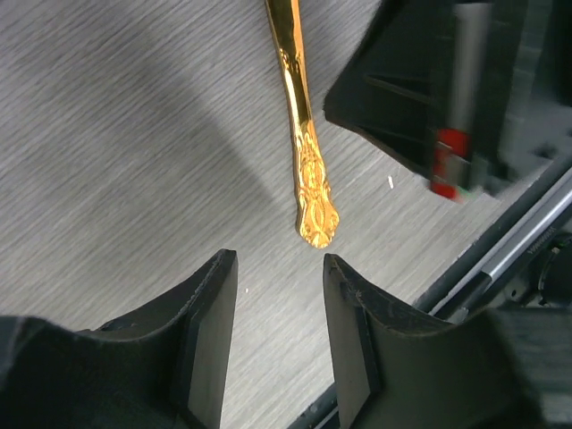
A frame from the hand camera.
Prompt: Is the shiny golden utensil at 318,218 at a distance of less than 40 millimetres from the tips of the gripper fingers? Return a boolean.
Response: false

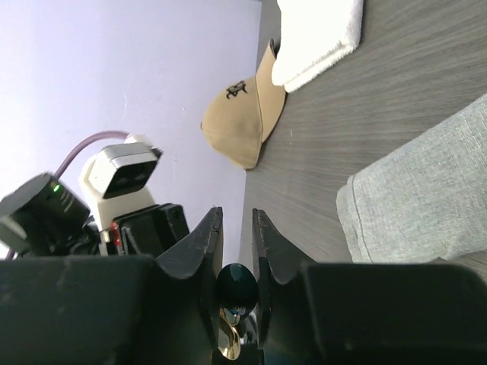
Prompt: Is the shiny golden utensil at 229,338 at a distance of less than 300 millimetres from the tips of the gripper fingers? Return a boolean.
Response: true

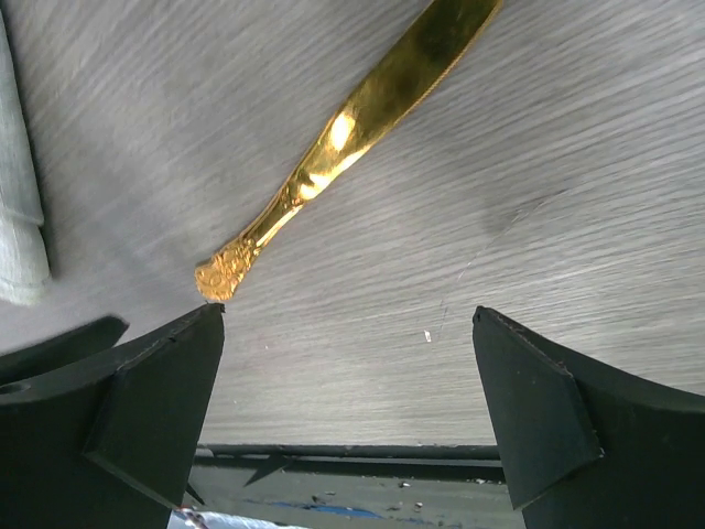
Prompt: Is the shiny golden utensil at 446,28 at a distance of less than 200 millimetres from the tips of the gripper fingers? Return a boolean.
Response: true

